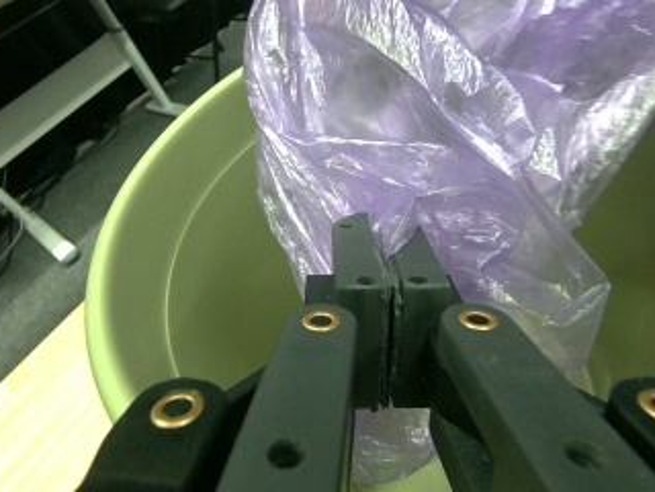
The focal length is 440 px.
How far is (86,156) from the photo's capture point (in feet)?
6.489

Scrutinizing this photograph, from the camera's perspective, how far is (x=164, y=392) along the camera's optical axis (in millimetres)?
61

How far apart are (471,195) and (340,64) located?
0.182ft

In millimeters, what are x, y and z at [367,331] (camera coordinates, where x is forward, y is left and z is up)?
(83, -8, -16)

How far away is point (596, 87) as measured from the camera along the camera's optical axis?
0.118 meters

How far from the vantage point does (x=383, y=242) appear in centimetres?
9.6

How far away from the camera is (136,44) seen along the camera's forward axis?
188.4cm

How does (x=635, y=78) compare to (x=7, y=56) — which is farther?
(x=7, y=56)

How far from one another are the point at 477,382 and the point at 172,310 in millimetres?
137

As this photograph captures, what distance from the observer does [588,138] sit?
0.107 m

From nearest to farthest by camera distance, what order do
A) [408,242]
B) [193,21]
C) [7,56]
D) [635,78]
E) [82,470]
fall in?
1. [408,242]
2. [635,78]
3. [82,470]
4. [7,56]
5. [193,21]

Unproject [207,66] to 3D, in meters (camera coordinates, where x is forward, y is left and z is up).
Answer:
(2.178, 0.586, 0.880)

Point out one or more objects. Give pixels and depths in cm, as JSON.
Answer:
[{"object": "purple bag", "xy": [437, 154], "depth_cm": 10.7}, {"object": "green bin", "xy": [140, 308], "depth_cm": 15.4}]

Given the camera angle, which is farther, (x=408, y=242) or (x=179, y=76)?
(x=179, y=76)

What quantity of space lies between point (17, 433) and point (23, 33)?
5.937ft

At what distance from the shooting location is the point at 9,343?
4.561 ft

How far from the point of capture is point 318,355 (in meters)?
0.066

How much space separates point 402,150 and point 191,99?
6.905ft
